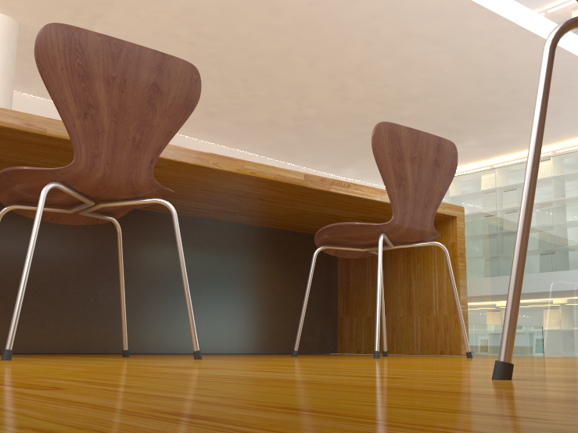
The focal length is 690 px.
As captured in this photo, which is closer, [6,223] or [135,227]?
[6,223]

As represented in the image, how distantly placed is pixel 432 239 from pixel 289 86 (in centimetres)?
590

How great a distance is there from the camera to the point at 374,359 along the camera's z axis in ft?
5.84

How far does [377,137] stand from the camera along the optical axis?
79.8 inches

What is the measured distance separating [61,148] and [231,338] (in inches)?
50.4

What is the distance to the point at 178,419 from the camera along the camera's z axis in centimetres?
26

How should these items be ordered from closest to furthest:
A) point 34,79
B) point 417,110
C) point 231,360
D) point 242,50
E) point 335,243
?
1. point 231,360
2. point 335,243
3. point 242,50
4. point 34,79
5. point 417,110

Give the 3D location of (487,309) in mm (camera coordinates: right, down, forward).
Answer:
(804, 375, 2784)

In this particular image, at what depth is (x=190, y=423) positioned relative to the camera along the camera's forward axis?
0.25 metres

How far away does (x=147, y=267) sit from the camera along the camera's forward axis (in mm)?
2720

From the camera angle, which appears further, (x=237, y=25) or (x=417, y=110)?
(x=417, y=110)

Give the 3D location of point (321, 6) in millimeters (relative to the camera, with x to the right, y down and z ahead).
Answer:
(294, -1874, 6196)

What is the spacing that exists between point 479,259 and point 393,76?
4.93m

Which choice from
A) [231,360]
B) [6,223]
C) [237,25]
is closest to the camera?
[231,360]

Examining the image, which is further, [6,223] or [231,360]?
[6,223]

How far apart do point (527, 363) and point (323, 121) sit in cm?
763

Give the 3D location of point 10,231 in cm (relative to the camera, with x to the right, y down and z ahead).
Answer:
(-96, 5, 242)

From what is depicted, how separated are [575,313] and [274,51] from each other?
514cm

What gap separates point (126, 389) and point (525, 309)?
2.46 meters

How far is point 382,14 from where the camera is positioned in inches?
246

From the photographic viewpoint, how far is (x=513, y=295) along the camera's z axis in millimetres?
627

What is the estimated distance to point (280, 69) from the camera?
7463 millimetres

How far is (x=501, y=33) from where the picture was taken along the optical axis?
6.40 m
